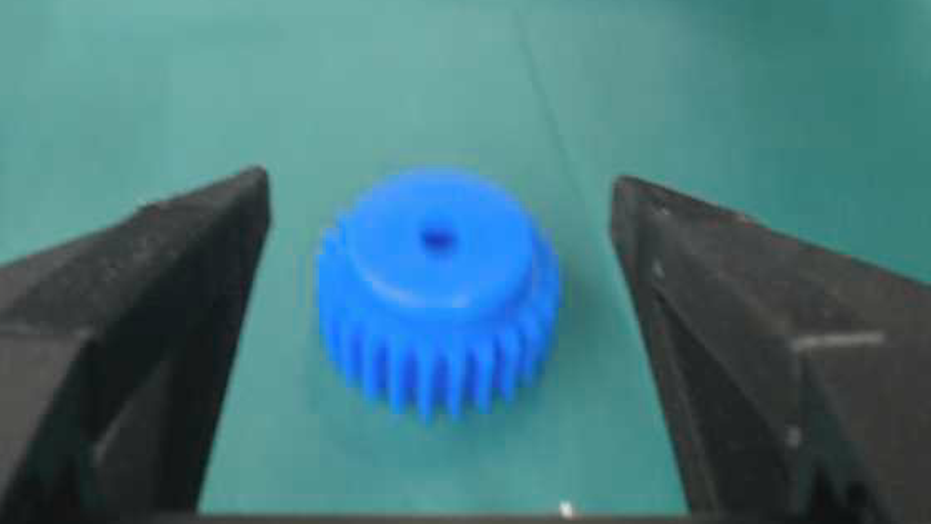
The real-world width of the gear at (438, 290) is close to 7.9 cm.
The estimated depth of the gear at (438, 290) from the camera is 32.6 cm.
